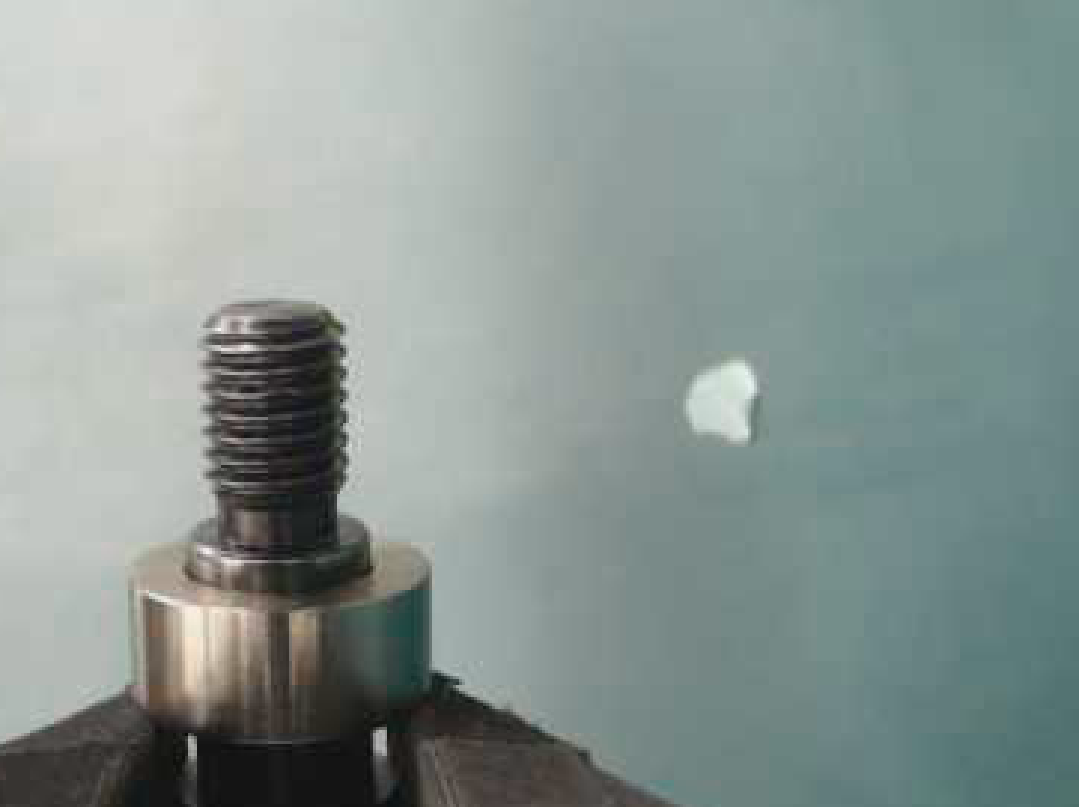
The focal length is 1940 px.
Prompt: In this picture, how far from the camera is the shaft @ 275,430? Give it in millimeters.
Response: 124 millimeters.

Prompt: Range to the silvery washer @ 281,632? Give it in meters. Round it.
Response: 0.12 meters.

